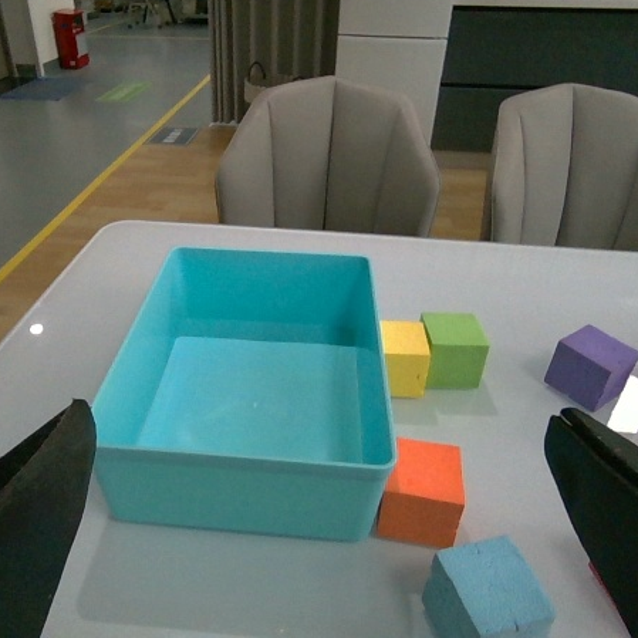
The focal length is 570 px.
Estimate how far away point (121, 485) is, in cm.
44.3
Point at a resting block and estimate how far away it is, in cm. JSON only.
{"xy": [593, 364], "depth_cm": 56.9}
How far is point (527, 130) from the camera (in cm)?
97.4
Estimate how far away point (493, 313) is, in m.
0.757
